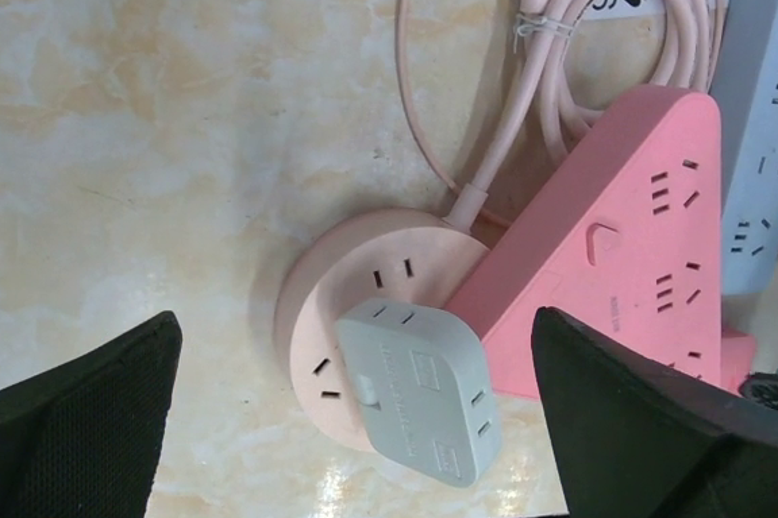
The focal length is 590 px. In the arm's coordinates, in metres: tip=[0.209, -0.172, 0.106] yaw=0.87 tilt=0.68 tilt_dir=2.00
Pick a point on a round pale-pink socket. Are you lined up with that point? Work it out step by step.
Round pale-pink socket: pixel (324, 308)
Going straight down, the gripper lands at: (283, 236)
Gap right in the image ~ 0.009 m
Gap up in the image ~ -0.021 m
Image right, in the arm's axes = (cos(yaw), sin(yaw)) = (cos(0.87), sin(0.87)) = (0.645, 0.764)
Image up, in the arm's axes = (-sin(yaw), cos(yaw)) = (-0.764, 0.645)
Move = gap right * image right + gap up * image up = 0.009 * (0.645, 0.764) + (-0.021) * (-0.764, 0.645) = (0.022, -0.007) m
Goal = tip + move = (0.209, -0.172) + (0.022, -0.007) = (0.231, -0.179) m
Length of the move = sqrt(0.022**2 + (-0.007)**2) = 0.023 m
Lined up (within 0.02 m)? 0.023 >= 0.02, so no
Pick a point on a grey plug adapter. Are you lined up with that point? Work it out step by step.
Grey plug adapter: pixel (416, 389)
Going straight down, the gripper lands at: (283, 236)
Gap right in the image ~ 0.030 m
Gap up in the image ~ -0.039 m
Image right, in the arm's axes = (cos(yaw), sin(yaw)) = (cos(0.87), sin(0.87)) = (0.645, 0.764)
Image up, in the arm's axes = (-sin(yaw), cos(yaw)) = (-0.764, 0.645)
Move = gap right * image right + gap up * image up = 0.030 * (0.645, 0.764) + (-0.039) * (-0.764, 0.645) = (0.049, -0.002) m
Goal = tip + move = (0.209, -0.172) + (0.049, -0.002) = (0.258, -0.174) m
Length of the move = sqrt(0.049**2 + (-0.002)**2) = 0.049 m
Lined up (within 0.02 m)? 0.049 >= 0.02, so no
